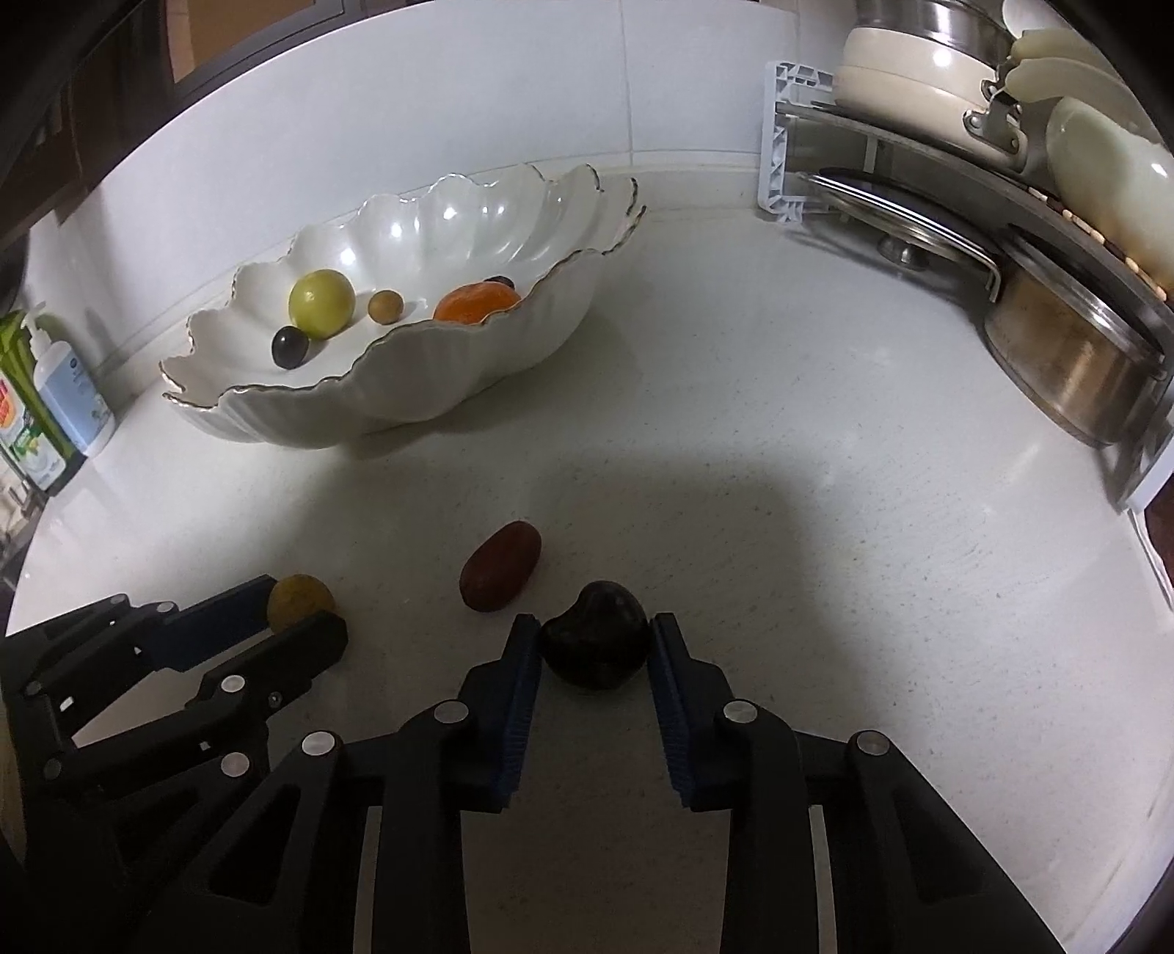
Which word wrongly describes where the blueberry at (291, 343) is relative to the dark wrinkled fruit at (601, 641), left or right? Right.
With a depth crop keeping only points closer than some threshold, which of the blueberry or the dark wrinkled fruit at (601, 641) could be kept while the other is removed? The dark wrinkled fruit.
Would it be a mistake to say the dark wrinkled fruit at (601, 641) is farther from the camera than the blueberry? Yes.
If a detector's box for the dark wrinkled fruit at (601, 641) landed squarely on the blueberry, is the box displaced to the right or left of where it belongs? Left.
